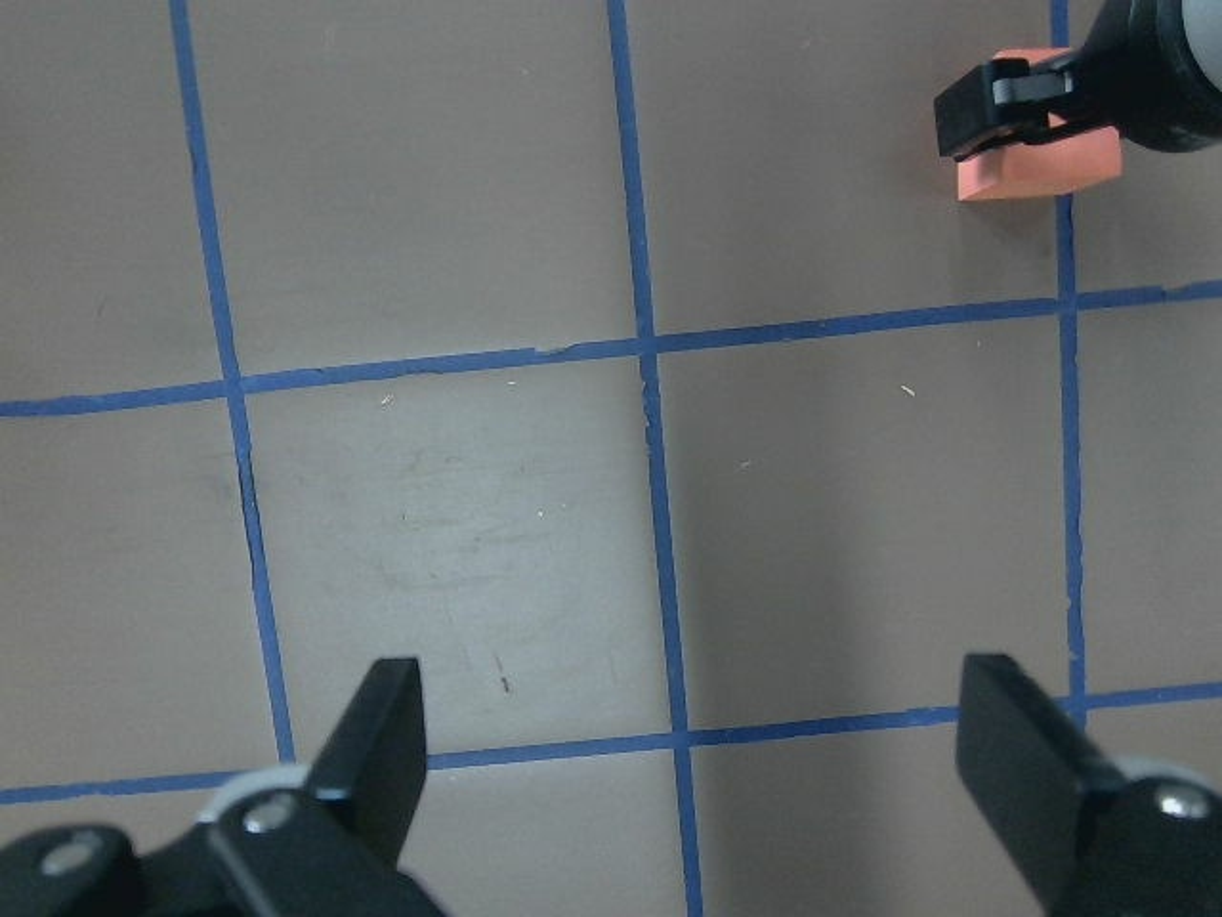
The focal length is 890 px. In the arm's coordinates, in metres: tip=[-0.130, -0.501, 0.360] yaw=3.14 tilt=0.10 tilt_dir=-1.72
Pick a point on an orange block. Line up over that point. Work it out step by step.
Orange block: pixel (1062, 167)
Spot straight below the gripper: (652, 457)
Error right in the image ≈ 0.203 m
Error up in the image ≈ 0.147 m
Image right, in the arm's axes = (cos(yaw), sin(yaw)) = (cos(3.14), sin(3.14)) = (-1.000, 0.002)
Image up, in the arm's axes = (-sin(yaw), cos(yaw)) = (-0.002, -1.000)
Move = error right × image right + error up × image up = 0.203 × (-1.000, 0.002) + 0.147 × (-0.002, -1.000) = (-0.203, -0.147) m
New position = tip + move = (-0.130, -0.501) + (-0.203, -0.147) = (-0.333, -0.648) m
Distance to move = √((-0.203)² + (-0.147)²) = 0.251 m
Lined up to begin with (within 0.02 m)? 0.251 ≥ 0.02, so no
